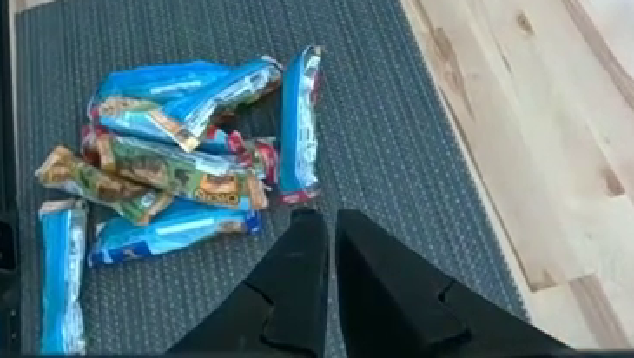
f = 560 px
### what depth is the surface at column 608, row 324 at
37.5 cm

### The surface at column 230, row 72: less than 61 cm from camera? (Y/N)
Y

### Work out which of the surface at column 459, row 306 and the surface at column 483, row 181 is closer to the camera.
The surface at column 459, row 306

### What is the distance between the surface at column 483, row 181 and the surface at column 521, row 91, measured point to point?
8.0 cm

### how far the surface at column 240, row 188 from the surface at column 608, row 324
25.5 cm

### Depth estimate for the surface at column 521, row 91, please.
43.8 cm

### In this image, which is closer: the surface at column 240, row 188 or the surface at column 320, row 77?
The surface at column 240, row 188

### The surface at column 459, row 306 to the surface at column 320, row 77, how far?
40.9 cm

